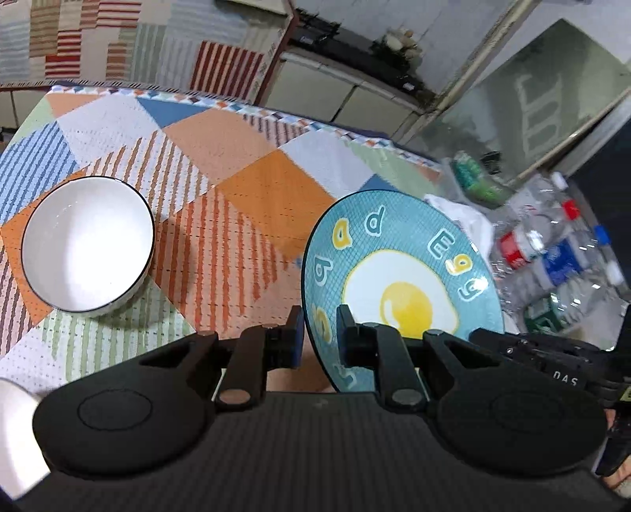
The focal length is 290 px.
How far does the camera sit from the white bowl at pixel (87, 248)?
1) 16.3 in
2) 68.9 in
3) 7.9 in
4) 33.5 in
3
Can you tell how far the patchwork tablecloth at pixel (244, 189) is from the camera?
1) 25.0 in
2) 13.1 in
3) 47.8 in
2
Estimate how far from the lens the teal plate at pixel (402, 292) is.
1) 76.7 in
2) 36.2 in
3) 8.1 in
4) 17.1 in
3
What's the depth of the point at (486, 174) in this frame?
1) 32.3 in
2) 17.0 in
2
